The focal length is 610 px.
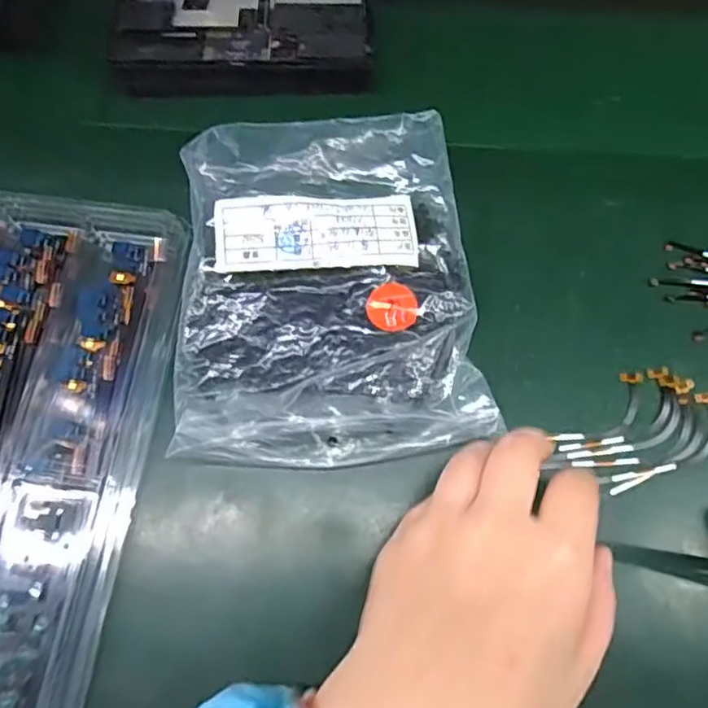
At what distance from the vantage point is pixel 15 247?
0.304 meters

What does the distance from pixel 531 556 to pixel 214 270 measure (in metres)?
0.187

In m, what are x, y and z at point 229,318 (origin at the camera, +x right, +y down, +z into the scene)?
(-0.059, -0.017, 0.291)

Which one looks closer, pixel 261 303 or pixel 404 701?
pixel 404 701

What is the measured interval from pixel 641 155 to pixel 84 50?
1.200 feet

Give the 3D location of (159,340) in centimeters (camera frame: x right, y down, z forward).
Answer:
(-9.4, -0.6, 29.5)

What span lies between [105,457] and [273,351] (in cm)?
8.8

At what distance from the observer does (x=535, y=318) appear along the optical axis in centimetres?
30.9

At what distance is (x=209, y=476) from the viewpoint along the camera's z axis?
27.7 centimetres

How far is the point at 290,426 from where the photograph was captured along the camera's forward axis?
251 millimetres

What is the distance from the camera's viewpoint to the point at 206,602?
26.3 centimetres

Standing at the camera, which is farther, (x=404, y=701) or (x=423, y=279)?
(x=423, y=279)

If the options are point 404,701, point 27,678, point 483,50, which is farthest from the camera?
point 483,50

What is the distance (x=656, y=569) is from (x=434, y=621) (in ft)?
0.451

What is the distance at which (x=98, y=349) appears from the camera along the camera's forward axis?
0.291 metres

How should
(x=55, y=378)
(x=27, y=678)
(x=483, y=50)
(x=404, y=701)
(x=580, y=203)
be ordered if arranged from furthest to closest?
(x=483, y=50)
(x=580, y=203)
(x=55, y=378)
(x=27, y=678)
(x=404, y=701)

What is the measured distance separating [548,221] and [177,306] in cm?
19.8

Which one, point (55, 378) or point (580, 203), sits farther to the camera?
point (580, 203)

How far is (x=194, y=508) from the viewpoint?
0.274 metres

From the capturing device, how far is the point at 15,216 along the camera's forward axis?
307 millimetres

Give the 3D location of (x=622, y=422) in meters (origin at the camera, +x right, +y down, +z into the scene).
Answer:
(0.127, 0.032, 0.289)

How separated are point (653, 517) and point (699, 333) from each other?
0.096 m

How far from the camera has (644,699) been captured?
25.7 cm
